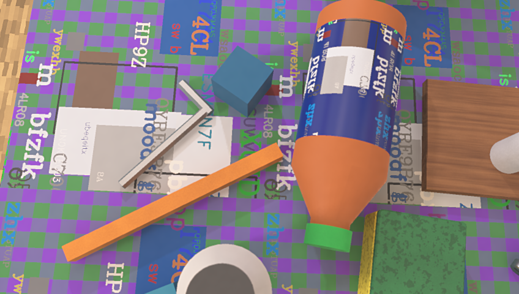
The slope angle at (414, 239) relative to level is 0°.
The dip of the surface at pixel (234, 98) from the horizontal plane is 90°.
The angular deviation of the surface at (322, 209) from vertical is 46°.
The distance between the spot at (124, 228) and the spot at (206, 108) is 10.4 centimeters.
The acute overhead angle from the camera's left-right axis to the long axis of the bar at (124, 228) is 27°.
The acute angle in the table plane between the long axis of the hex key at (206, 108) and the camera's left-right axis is 44°.
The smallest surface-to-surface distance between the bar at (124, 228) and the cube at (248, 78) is 3.0 centimeters.
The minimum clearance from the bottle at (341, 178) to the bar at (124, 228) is 0.9 centimeters.
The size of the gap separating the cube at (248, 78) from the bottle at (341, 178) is 2.4 centimeters.
